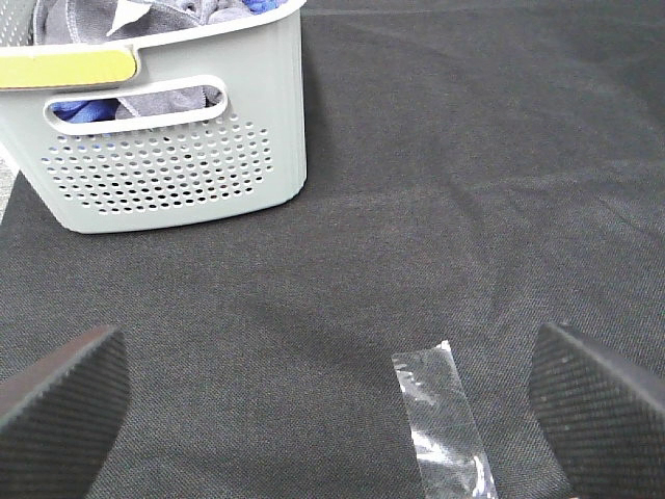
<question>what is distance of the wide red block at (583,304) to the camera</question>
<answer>no wide red block in this image</answer>
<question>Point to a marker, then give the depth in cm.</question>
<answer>marker not visible</answer>
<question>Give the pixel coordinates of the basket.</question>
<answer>(165,176)</answer>
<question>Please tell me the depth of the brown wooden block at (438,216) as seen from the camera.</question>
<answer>not in view</answer>
